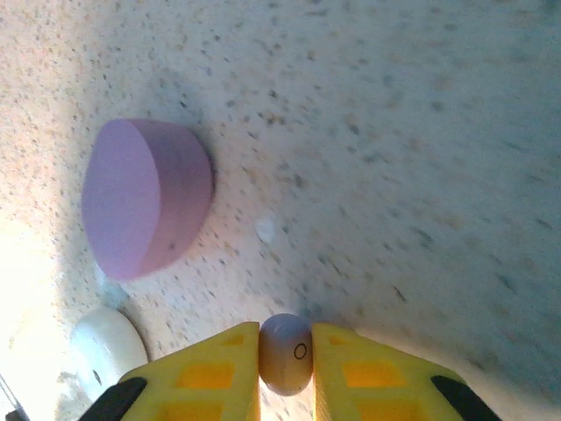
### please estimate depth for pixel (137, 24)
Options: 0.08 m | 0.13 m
0.13 m

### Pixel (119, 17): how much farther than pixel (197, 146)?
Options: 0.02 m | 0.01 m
0.02 m

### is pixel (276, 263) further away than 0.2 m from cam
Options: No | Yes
No

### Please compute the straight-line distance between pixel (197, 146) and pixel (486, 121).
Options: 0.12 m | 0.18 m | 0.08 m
0.08 m

